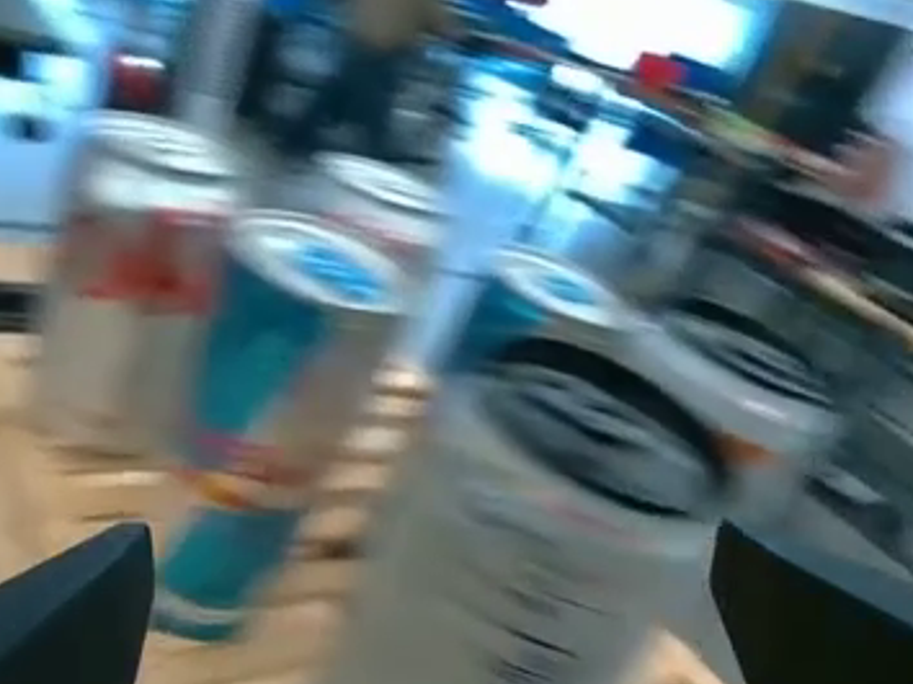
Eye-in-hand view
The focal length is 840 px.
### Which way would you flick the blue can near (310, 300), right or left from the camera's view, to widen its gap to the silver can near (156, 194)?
Right.

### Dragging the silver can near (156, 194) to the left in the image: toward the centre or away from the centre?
Away from the centre.

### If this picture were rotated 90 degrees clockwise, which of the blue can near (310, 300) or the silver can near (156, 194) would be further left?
The blue can.

